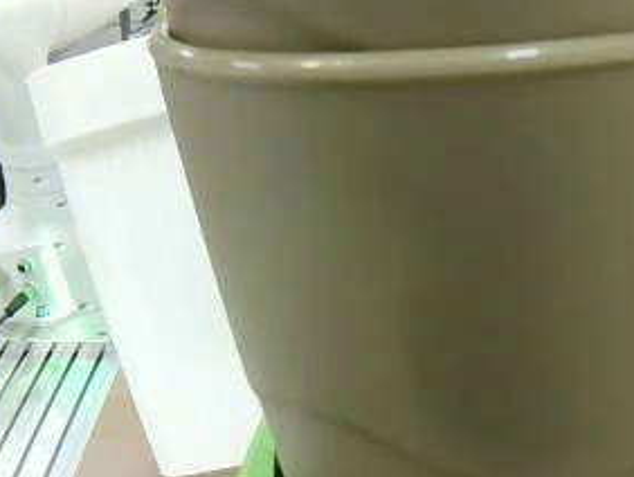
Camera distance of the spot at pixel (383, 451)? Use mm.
84 millimeters
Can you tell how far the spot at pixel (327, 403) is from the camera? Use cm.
8 centimeters
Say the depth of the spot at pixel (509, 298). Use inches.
3 inches
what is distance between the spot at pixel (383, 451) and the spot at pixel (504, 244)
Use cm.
3 centimeters
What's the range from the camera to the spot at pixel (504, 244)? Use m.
0.07 meters
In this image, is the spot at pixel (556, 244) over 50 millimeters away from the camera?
yes
